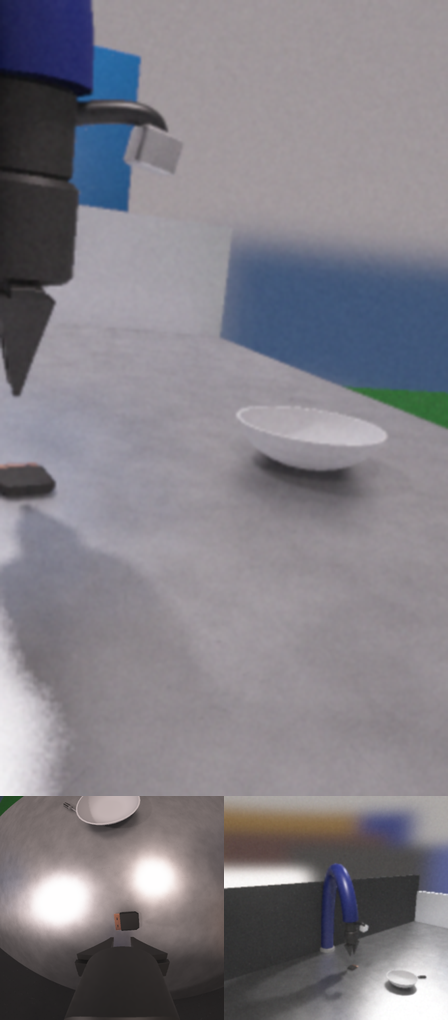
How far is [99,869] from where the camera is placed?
0.682ft

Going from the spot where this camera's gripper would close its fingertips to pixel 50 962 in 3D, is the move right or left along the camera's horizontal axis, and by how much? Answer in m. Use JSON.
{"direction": "left", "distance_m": 0.214}

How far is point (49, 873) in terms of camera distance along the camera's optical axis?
228mm

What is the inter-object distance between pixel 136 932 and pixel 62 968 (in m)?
0.251

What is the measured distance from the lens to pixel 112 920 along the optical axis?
0.731ft

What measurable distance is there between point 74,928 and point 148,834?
0.848ft

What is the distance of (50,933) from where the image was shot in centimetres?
26.0

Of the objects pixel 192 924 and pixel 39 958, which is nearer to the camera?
pixel 192 924

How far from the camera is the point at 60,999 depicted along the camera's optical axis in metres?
0.240

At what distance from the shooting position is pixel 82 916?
0.762ft

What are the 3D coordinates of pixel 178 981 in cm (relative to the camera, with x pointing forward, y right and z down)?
(22.6, 18.9, 21.4)

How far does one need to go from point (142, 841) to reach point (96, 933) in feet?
0.704

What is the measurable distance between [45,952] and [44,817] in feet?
1.338

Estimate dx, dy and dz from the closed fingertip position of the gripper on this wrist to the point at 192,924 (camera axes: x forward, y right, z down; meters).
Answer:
(0.036, 0.161, -0.008)

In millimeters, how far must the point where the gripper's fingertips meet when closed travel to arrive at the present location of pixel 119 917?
60

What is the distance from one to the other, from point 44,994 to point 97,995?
394 mm

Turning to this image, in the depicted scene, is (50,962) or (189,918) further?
(50,962)

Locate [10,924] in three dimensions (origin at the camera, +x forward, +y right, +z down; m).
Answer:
(0.301, -0.401, 0.064)

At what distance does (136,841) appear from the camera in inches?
7.25

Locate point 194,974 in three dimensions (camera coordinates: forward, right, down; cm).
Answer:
(21.4, 23.6, 19.8)

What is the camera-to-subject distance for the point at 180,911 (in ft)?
0.639

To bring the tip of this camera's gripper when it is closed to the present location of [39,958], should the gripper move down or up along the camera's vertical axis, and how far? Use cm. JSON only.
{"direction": "down", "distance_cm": 12.5}

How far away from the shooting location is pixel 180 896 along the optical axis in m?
0.190

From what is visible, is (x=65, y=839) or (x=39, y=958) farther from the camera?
(x=39, y=958)

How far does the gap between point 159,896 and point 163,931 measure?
73 millimetres
